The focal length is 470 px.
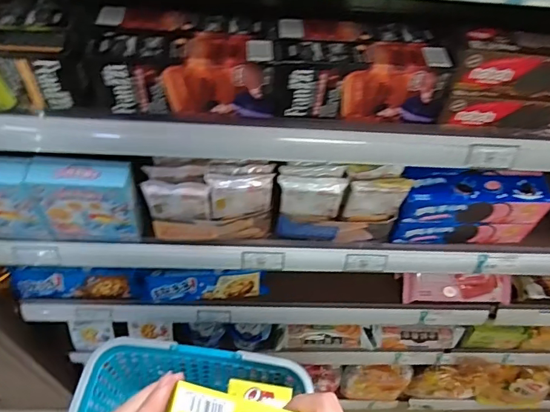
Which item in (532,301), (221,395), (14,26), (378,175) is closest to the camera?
(221,395)

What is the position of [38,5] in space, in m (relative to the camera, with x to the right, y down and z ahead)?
(-0.265, -0.224, 0.522)

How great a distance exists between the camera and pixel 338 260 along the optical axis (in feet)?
2.33

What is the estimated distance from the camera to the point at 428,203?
0.64 metres

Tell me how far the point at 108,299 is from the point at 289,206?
0.41 m

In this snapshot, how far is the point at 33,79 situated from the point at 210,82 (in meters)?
0.19

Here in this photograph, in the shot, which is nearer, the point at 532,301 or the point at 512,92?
the point at 512,92

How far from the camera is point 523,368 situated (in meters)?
1.15

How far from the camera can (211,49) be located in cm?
50.3

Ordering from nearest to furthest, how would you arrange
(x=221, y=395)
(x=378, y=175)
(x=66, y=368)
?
(x=221, y=395)
(x=378, y=175)
(x=66, y=368)

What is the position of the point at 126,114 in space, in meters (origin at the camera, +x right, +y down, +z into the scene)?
(-0.173, -0.107, 0.544)

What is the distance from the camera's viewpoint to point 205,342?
0.98m

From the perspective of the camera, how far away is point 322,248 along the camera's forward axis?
709 millimetres

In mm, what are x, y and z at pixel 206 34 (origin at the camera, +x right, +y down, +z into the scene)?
(-76, -191, 522)

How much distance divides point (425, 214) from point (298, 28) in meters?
0.31

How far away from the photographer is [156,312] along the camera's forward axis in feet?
3.30

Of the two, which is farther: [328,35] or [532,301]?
[532,301]

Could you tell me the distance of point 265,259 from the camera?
69.9cm

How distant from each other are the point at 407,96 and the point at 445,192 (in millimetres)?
167

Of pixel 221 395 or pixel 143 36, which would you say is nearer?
pixel 221 395

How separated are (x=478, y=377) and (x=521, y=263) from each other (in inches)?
21.06

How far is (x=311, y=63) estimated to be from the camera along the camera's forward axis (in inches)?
20.06

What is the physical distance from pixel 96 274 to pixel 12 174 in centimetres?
28.3
